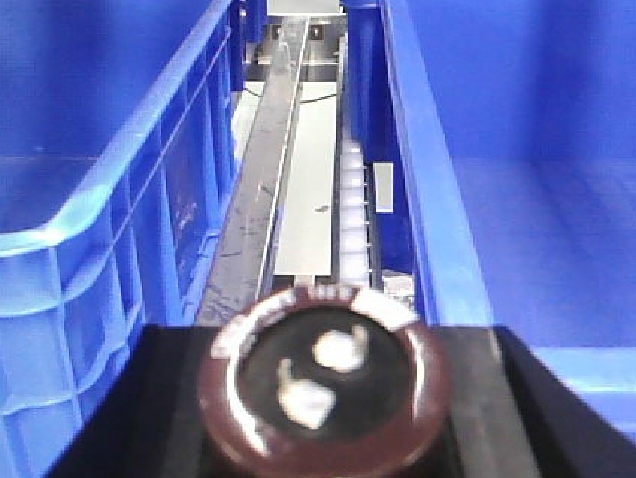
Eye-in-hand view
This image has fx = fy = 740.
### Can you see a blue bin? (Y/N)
Y

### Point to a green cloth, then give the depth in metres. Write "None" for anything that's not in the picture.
None

